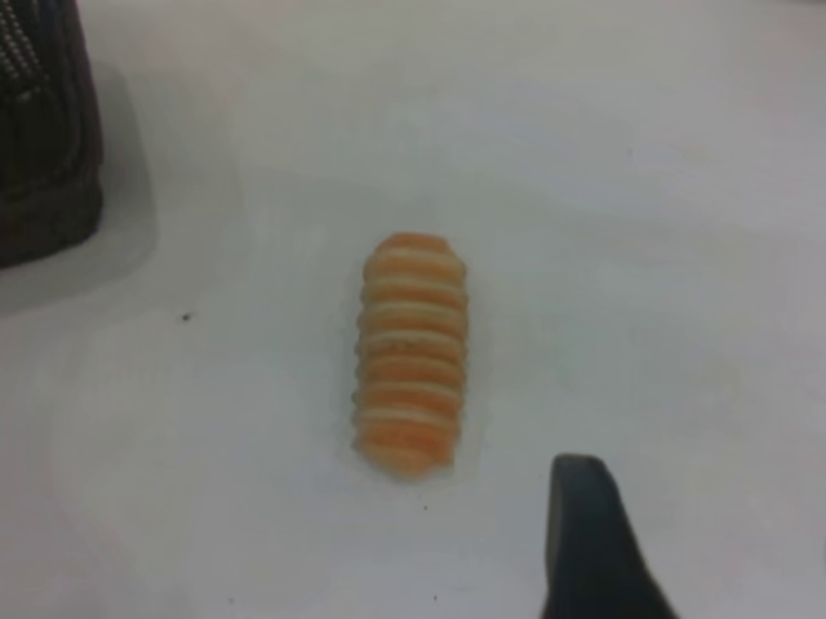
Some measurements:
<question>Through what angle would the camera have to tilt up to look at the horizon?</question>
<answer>62 deg</answer>
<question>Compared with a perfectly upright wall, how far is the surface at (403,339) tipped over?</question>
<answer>88 deg</answer>
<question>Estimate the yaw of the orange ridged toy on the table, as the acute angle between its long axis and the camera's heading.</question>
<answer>4 deg</answer>
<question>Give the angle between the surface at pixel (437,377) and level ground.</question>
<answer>22 deg</answer>
